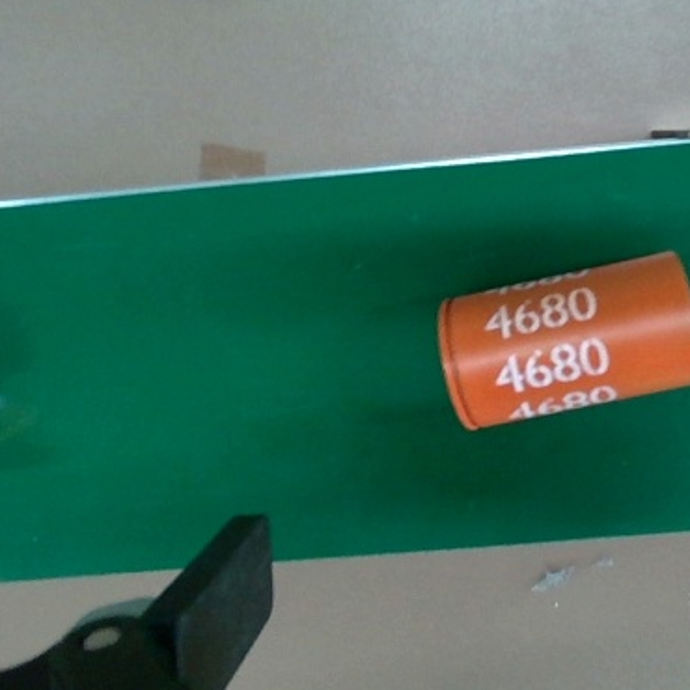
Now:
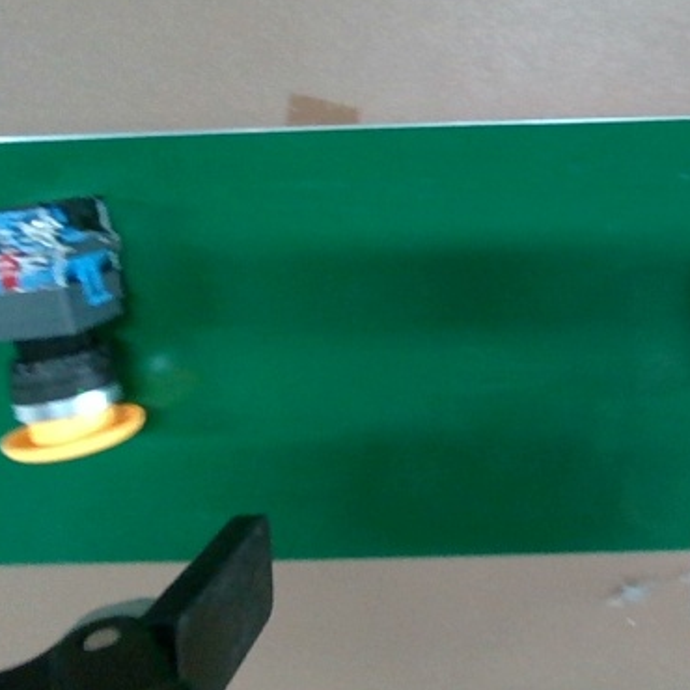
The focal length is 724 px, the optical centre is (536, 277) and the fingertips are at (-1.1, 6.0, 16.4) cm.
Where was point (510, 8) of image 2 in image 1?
[393, 52]
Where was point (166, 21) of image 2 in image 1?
[84, 84]
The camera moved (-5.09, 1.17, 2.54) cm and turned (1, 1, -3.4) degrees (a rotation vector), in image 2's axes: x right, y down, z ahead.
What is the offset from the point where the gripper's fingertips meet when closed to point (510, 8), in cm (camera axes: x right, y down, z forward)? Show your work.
Same point in image 1: (393, 52)
Lens distortion: small
Corrected for the turn = (393, 52) rotated by (-1, -1, 3.4) degrees = (394, 57)
Disparity in x = 394 - 510 = -116 px
Pixels from centre = 394 - 536 = -142 px
Depth = (focal length · move right - pixels from centre · move ahead) / disparity = (724 · (-5.09) - (-142) · 2.54) / (-116) = (-3685.16 - (-360.68)) / (-116) = -3324.48 / (-116) = 28.7 cm
Right of the camera = (x - centre x) · depth / focal length = (510 - 536) · 28.7 / 724 = -1.0 cm
Down from the camera = (y - centre y) · depth / focal length = (8 - 277) · 28.7 / 724 = -10.7 cm
Offset = (right, down, depth) - fingertips = (-1.0, -10.7, 28.7) - (-1.1, 6.0, 16.4) = (0.1, -16.7, 12.3) cm
Between the fingers? no
